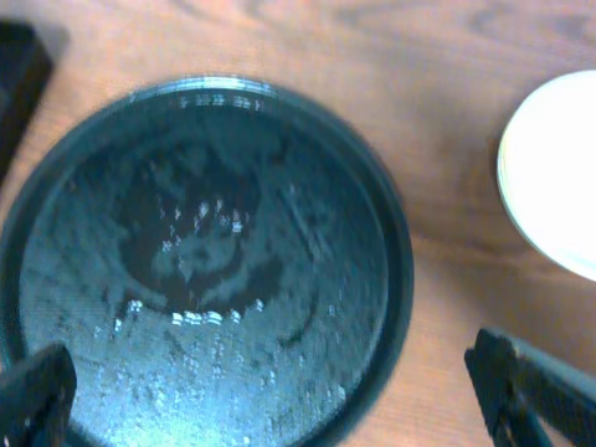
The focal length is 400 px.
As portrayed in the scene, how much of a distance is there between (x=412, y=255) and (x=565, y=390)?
29.2cm

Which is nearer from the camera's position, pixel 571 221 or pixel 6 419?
pixel 6 419

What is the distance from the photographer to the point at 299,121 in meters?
0.387

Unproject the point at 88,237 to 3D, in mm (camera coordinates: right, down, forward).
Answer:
(-194, 13, 357)

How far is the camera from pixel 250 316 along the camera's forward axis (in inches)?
13.48

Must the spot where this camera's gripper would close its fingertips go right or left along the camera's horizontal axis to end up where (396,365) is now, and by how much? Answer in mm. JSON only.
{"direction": "right", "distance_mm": 89}

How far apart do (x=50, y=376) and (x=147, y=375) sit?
0.270 metres

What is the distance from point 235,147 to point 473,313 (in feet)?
0.845

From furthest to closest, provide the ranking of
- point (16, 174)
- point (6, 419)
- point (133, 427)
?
point (16, 174) → point (133, 427) → point (6, 419)

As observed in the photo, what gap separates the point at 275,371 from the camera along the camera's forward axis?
1.079ft

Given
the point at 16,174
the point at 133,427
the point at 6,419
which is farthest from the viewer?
the point at 16,174

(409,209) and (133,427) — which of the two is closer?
(133,427)

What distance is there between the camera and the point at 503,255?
0.366 metres

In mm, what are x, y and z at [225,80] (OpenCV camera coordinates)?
(-71, -140, 388)

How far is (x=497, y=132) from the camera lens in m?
0.400

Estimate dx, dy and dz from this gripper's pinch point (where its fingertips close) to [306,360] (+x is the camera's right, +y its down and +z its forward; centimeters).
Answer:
(1.5, 7.8, 23.8)

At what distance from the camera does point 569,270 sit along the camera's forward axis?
0.346 metres

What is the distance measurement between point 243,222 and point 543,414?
30.6 centimetres

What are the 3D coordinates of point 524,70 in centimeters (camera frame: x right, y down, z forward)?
(22.5, -15.3, 42.0)

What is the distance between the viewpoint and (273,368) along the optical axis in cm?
33.0

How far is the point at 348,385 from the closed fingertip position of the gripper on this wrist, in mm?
256

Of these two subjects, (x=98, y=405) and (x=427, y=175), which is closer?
(x=98, y=405)

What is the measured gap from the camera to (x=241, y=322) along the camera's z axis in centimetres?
34.1

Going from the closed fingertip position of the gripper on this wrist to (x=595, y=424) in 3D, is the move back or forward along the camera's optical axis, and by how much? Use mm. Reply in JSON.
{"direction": "back", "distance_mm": 29}

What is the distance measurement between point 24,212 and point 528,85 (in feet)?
1.643

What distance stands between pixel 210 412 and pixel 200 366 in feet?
0.119

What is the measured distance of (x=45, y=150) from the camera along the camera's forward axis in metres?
0.384
